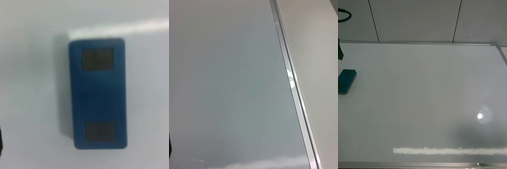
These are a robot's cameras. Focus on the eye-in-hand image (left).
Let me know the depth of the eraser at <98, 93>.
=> The distance between the lens and the eraser at <98, 93> is 20.6 cm.
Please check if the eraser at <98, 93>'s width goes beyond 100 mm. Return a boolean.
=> false
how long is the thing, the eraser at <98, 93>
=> The overall length of the eraser at <98, 93> works out to 10.1 cm.
